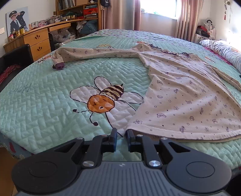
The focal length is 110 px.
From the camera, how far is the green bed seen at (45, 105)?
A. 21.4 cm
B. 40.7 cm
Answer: A
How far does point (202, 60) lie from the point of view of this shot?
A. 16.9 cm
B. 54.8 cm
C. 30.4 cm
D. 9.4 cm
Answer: B
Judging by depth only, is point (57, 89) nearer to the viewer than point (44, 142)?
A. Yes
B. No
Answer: B
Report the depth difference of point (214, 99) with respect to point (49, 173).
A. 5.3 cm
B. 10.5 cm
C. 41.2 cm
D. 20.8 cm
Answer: D
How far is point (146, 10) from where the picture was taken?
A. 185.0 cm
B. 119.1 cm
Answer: A
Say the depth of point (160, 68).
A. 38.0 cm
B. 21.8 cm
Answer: A
